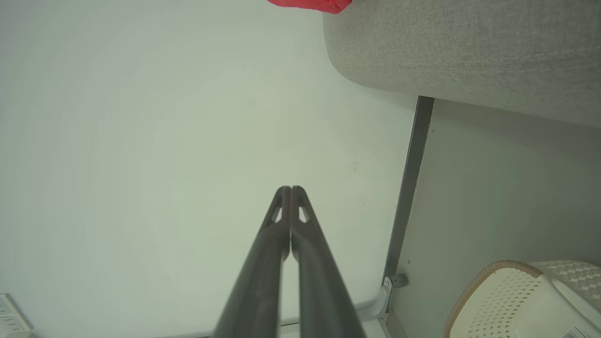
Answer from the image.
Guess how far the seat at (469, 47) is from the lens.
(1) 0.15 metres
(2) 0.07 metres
(1) 0.15 metres
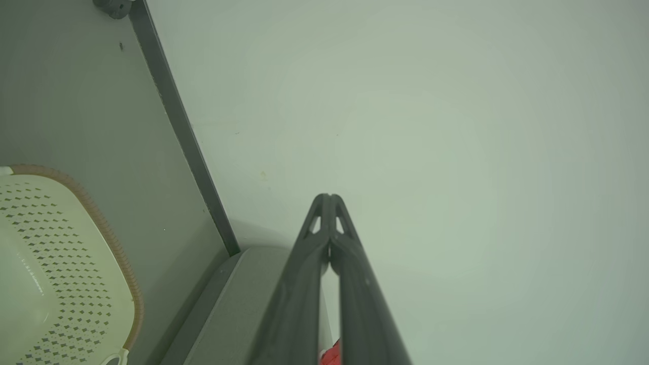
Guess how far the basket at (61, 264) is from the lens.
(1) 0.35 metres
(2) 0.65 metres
(1) 0.35 metres
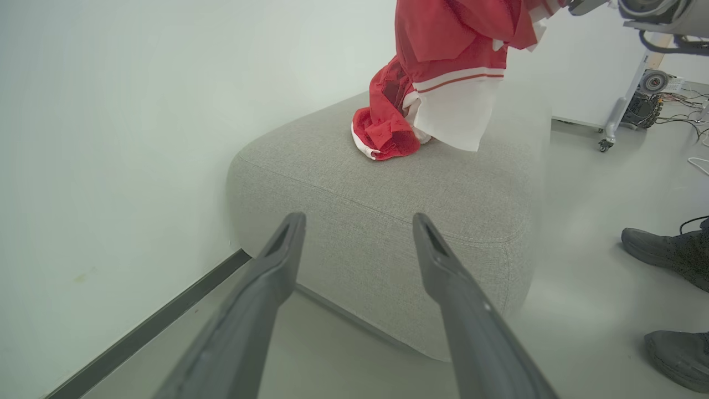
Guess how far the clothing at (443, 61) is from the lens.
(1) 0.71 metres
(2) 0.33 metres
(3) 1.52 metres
(2) 0.33 metres
